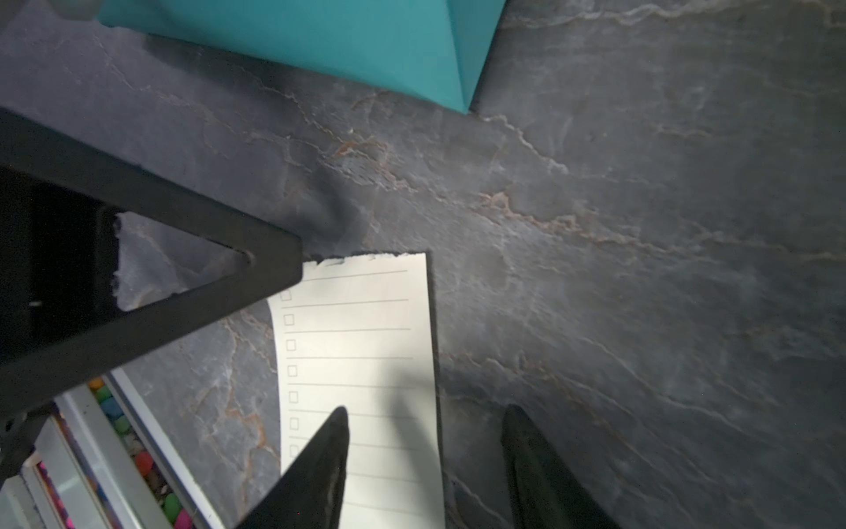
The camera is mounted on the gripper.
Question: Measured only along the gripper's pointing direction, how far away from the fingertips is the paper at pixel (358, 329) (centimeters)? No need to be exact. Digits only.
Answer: 3

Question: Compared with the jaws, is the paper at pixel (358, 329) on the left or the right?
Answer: left

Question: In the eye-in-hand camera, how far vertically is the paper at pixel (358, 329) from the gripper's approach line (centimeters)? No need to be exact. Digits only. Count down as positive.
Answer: -1

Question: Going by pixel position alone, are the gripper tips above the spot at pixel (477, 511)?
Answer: yes

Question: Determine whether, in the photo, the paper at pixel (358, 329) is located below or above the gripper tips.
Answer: above

